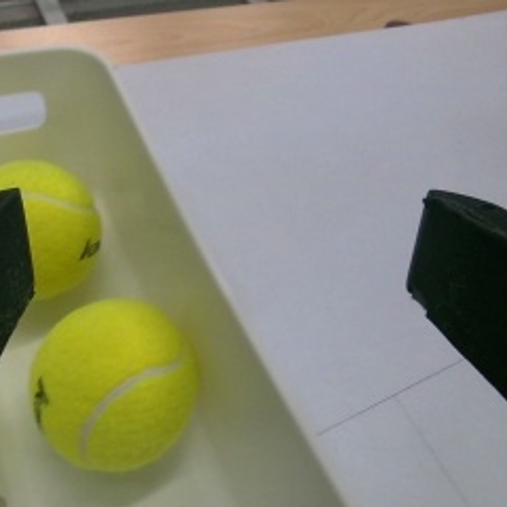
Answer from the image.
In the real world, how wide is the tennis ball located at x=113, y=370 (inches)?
2.6 inches wide.

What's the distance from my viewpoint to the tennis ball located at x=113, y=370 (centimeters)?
Looks like 16.7 centimeters.

